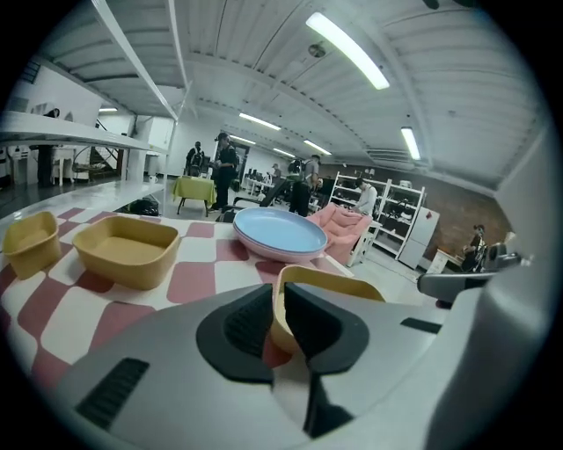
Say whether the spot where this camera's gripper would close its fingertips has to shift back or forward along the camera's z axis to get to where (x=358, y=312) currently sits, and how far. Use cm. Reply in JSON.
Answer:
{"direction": "back", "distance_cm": 5.4}

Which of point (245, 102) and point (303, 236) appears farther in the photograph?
point (245, 102)

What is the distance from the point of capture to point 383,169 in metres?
3.518

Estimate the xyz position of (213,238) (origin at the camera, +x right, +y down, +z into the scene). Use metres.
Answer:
(-0.154, 0.044, 0.290)

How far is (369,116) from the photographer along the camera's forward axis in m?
2.051

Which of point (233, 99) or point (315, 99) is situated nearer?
point (315, 99)

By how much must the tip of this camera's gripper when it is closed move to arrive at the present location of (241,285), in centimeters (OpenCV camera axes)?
(-6.6, 4.7, 7.6)

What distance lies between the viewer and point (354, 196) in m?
4.170

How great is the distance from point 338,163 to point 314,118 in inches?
102.96

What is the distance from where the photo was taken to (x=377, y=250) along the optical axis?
3.268m

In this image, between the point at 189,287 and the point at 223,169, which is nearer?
the point at 189,287

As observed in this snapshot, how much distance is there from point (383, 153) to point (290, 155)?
12.133 ft

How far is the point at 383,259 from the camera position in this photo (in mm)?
2703

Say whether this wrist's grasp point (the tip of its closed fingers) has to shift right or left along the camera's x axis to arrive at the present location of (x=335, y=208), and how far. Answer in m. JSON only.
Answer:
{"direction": "right", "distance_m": 0.747}

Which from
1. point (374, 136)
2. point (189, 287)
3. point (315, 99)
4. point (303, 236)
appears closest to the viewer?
point (189, 287)

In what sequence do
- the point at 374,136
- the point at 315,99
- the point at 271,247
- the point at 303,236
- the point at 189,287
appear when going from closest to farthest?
1. the point at 189,287
2. the point at 271,247
3. the point at 303,236
4. the point at 315,99
5. the point at 374,136

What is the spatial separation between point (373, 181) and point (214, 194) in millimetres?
4285

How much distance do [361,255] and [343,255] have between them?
1439 mm

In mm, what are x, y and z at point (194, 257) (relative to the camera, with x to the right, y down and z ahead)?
(-150, 68, 208)

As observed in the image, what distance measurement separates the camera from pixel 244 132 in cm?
469.5

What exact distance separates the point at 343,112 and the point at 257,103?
216.3 centimetres

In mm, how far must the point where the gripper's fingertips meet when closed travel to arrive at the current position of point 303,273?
97

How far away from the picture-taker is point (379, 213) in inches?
131.32

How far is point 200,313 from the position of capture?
2.24 inches

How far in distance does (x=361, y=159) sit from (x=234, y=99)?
470.8 centimetres

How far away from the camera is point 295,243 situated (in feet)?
1.155

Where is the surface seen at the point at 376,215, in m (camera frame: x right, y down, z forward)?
(2.792, -0.115, 3.327)
